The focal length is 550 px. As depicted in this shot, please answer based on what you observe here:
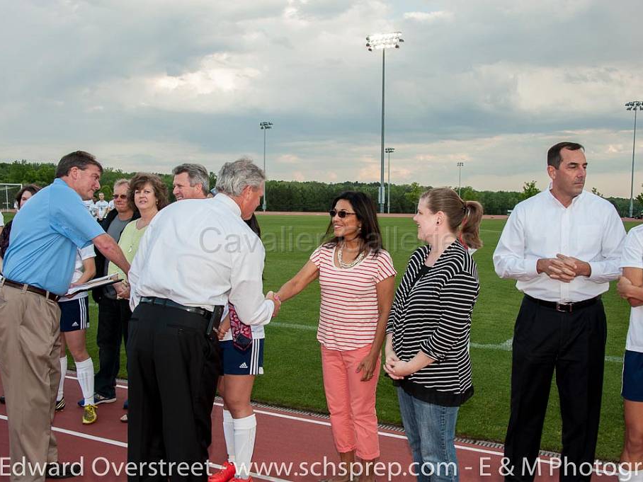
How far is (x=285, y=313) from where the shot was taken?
10367mm

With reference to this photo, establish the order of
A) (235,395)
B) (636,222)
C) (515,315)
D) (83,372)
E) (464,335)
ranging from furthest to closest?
(636,222) > (515,315) > (83,372) > (235,395) > (464,335)

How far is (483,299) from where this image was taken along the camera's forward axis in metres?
11.9

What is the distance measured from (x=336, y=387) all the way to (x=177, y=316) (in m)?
1.43

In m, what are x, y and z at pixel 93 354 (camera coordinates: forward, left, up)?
(7.67, 3.13, -1.57)

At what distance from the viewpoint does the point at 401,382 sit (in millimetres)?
3090

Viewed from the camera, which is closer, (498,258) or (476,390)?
(498,258)

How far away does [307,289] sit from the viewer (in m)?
13.3

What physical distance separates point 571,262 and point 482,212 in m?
1.90

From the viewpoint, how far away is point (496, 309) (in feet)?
35.1

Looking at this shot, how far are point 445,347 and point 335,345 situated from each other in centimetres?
112

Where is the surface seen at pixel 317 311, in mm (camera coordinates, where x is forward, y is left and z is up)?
(10592, 72, -1363)

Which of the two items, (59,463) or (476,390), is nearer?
(59,463)

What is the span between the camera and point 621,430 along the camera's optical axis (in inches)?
191

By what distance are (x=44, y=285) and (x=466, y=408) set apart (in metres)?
3.96

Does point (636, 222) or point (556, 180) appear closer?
point (556, 180)

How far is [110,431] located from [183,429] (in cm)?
237

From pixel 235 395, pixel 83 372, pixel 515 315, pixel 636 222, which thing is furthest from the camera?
pixel 636 222

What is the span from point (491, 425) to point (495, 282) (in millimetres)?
9528

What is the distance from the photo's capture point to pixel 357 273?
3.79 m

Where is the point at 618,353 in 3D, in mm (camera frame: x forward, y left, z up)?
(7449, -4082, -1547)

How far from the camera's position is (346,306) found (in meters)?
3.83

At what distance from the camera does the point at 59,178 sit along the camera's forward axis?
4.04 metres
